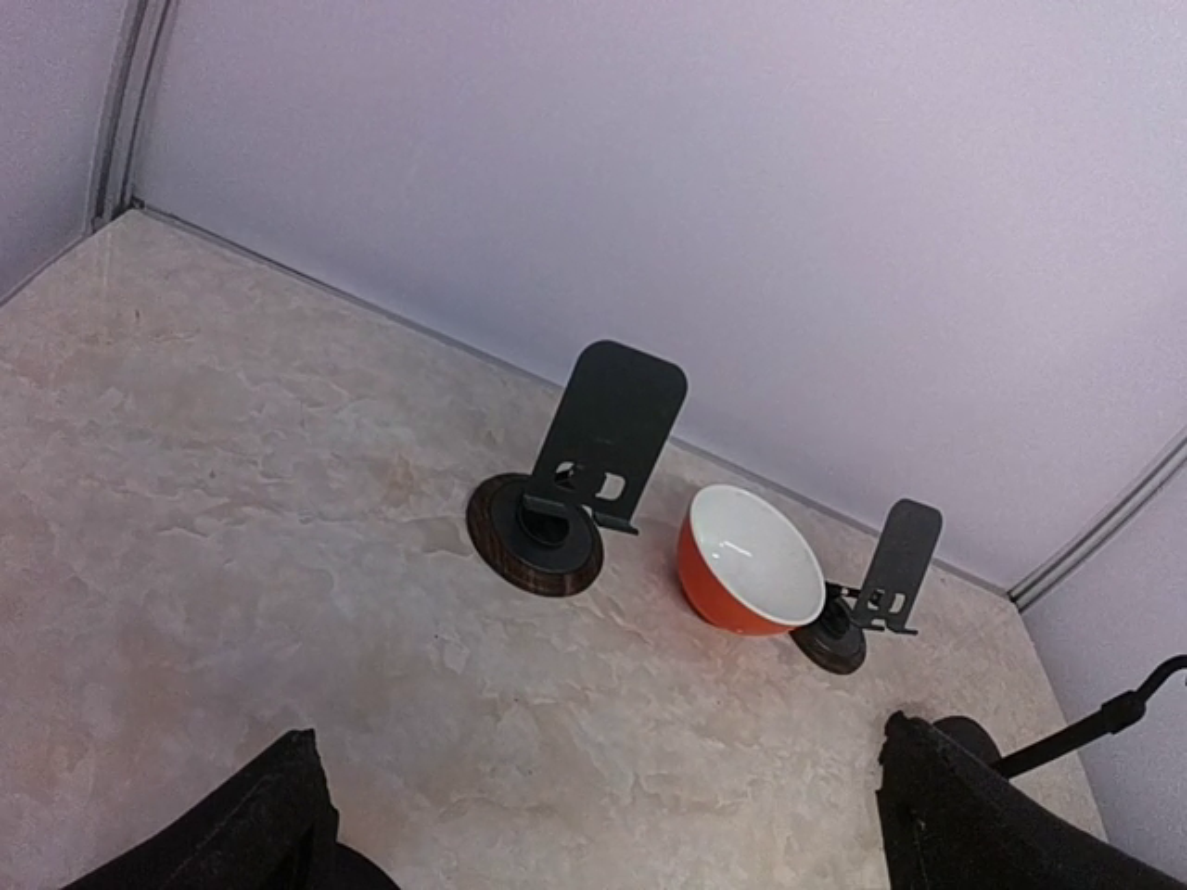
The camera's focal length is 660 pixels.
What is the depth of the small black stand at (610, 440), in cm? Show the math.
Physical size ≈ 15.1 cm
Opposite edges: (504, 578), (670, 364)
Size in pixels = sqrt((670 - 504)^2 + (578 - 364)^2) = 271 px
Distance from the camera = focal length * physical size / size in pixels = 660 * 15.1 / 271 = 36.8 cm
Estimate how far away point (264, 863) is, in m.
0.072
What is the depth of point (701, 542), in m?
0.442
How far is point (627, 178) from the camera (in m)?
0.464
